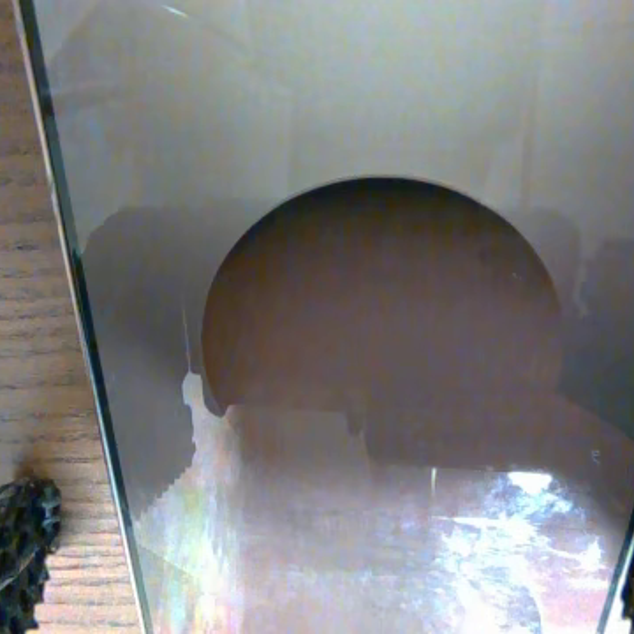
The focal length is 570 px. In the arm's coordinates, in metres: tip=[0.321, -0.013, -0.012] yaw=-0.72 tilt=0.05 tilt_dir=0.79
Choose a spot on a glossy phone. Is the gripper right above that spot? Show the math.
Glossy phone: at (379, 265)
Where the gripper would land: (342, 520)
Gap right in the picture: about 0.004 m
Gap up in the picture: about 0.046 m
Picture right, in the arm's axes = (cos(yaw), sin(yaw)) = (cos(-0.72), sin(-0.72)) = (0.752, -0.659)
Picture up, in the arm's axes = (-sin(yaw), cos(yaw)) = (0.659, 0.752)
Move = gap right * picture right + gap up * picture up = 0.004 * (0.752, -0.659) + 0.046 * (0.659, 0.752) = (0.033, 0.032) m
Target = tip + move = (0.321, -0.013) + (0.033, 0.032) = (0.354, 0.019) m
Length of the move = sqrt(0.033^2 + 0.032^2) = 0.046 m
Lined up (within 0.02 m)? 0.046 >= 0.02, so no
